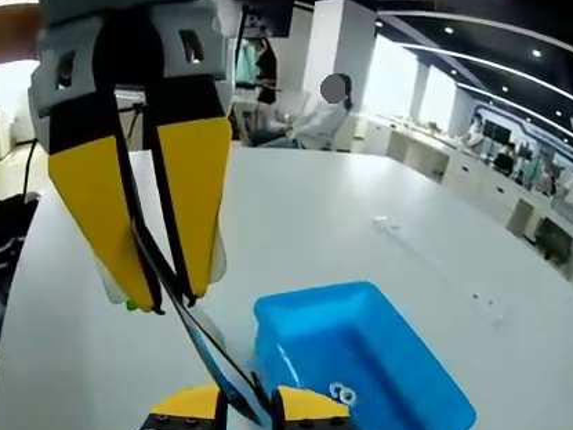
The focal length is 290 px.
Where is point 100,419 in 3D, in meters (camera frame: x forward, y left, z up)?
(0.135, 0.127, -0.139)

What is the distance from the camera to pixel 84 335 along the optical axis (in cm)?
19.4

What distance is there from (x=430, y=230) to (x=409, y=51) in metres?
5.329

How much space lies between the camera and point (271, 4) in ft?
5.017

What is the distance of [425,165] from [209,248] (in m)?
3.405

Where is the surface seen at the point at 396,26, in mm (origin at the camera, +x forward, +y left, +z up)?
(4047, -1981, 3294)

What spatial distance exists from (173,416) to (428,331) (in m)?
0.313

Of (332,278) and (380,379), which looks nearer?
(380,379)

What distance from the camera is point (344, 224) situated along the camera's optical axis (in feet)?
1.619

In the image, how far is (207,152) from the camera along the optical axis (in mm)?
74

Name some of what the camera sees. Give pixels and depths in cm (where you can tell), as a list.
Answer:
- tweezers [205, 336]
- washer [344, 396]: 19.8 cm

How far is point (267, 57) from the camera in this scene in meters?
2.163

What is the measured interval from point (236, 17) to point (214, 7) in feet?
6.700

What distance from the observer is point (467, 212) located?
79.4 centimetres

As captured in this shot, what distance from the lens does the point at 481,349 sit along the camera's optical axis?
277 millimetres

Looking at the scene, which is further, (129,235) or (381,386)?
(381,386)

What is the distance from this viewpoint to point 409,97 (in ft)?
15.648

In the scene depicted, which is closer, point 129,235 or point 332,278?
point 129,235
